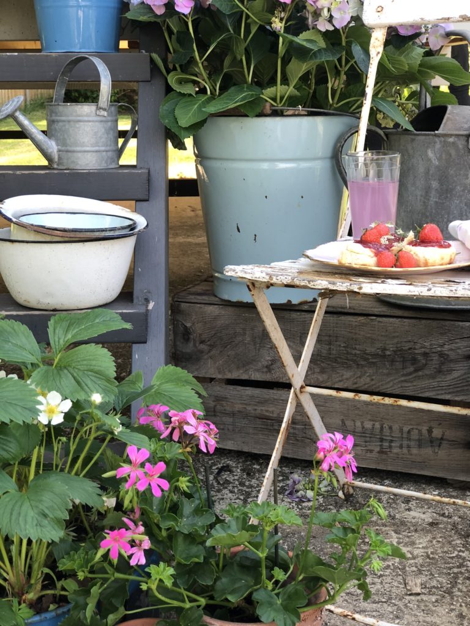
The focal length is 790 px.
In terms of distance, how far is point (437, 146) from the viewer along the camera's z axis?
1675mm

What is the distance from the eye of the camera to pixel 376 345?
6.37 feet

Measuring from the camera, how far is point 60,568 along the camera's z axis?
112 cm

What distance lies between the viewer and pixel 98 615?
1121mm

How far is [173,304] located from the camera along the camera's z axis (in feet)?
6.82

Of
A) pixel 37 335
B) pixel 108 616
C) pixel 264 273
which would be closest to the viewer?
pixel 108 616

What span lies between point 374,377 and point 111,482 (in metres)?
0.87

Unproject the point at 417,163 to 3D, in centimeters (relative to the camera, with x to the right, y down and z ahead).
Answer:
(40, -33, 172)

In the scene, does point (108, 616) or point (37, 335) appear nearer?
point (108, 616)

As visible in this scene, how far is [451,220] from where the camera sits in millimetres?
1697

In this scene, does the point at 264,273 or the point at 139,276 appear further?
the point at 139,276

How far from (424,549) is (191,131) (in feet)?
3.52

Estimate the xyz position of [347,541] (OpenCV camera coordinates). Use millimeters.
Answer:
(154, 314, 1080)

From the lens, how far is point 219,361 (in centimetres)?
205

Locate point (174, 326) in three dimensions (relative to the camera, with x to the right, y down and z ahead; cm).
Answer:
(-16, 3, 208)

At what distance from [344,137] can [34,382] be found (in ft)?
3.61

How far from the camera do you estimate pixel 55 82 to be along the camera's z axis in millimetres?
2123

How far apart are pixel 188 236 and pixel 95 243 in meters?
3.20

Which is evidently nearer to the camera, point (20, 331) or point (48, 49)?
point (20, 331)

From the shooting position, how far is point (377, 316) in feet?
6.37

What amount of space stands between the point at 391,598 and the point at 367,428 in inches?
21.9

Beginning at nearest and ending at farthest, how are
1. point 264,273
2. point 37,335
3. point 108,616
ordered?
point 108,616 → point 264,273 → point 37,335

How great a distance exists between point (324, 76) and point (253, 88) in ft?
1.06
